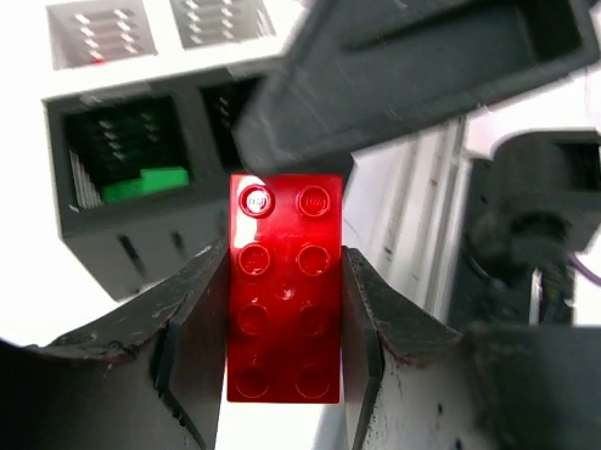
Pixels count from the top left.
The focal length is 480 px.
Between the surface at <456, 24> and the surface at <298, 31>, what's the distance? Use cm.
3.7 cm
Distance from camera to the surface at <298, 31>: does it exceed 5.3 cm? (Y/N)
Y
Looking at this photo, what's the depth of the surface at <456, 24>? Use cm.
10.8 cm
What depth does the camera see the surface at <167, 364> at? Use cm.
7.8 cm
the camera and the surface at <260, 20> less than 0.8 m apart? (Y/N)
Y
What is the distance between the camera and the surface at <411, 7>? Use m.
0.108 m
